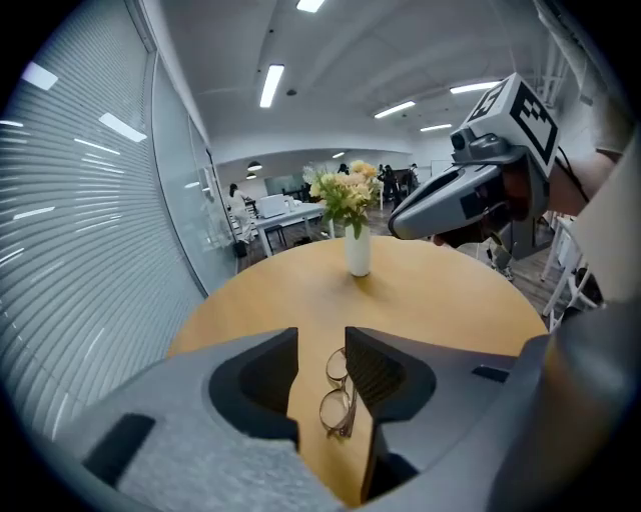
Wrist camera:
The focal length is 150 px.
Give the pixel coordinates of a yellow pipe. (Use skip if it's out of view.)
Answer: skip
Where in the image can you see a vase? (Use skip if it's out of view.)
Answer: x=358, y=251
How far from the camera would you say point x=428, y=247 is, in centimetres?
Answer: 54.6
